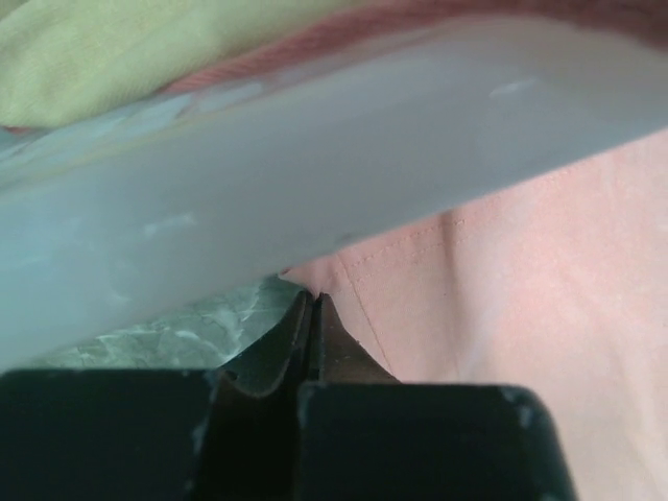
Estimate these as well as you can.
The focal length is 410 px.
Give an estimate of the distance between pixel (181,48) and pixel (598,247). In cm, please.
16.9 cm.
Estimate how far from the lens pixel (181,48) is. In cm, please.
12.3 cm.
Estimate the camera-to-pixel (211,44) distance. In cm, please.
12.4 cm.
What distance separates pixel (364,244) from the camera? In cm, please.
15.1 cm.
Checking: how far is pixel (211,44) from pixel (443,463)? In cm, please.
13.2 cm.
